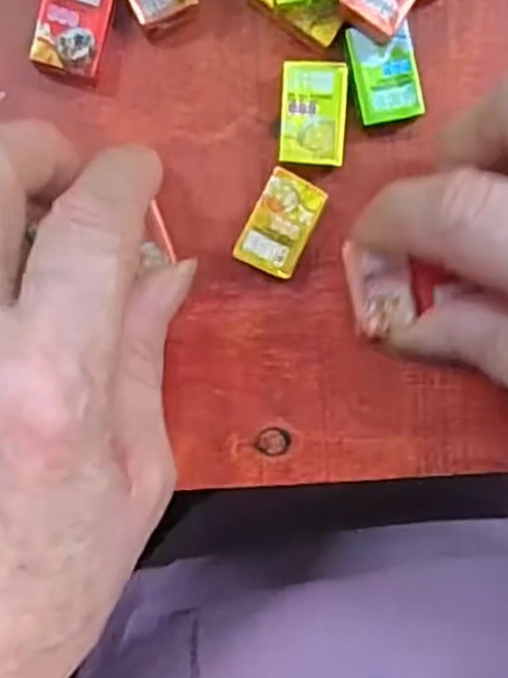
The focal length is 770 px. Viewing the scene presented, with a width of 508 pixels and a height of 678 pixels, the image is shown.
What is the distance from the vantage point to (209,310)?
0.691 ft

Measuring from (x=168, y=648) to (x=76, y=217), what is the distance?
0.15 metres

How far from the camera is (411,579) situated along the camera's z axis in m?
0.26

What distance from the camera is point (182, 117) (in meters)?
0.21

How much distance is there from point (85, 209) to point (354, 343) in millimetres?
84

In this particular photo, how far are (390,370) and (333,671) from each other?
98mm

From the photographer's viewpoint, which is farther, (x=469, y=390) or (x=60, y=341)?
(x=469, y=390)

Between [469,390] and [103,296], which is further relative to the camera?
[469,390]

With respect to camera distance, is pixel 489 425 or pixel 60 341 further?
pixel 489 425

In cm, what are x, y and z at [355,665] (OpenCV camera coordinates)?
(3.2, 10.3, 23.7)

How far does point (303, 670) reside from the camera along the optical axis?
0.23 meters

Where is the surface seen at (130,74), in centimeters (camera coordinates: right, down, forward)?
(-3.2, -6.9, 20.7)

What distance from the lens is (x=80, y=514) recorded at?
0.15 metres

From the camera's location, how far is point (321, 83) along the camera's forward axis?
0.20m

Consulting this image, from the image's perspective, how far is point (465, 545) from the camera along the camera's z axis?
0.28 meters

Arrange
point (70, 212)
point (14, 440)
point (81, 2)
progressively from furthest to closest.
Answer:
point (81, 2) → point (70, 212) → point (14, 440)

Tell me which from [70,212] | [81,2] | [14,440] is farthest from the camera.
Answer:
[81,2]

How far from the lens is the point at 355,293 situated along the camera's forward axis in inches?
8.06

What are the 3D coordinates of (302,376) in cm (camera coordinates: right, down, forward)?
(1.4, 1.1, 21.4)

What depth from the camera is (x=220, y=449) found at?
213mm

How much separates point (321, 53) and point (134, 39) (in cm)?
4.9

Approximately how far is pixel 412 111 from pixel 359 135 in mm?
15
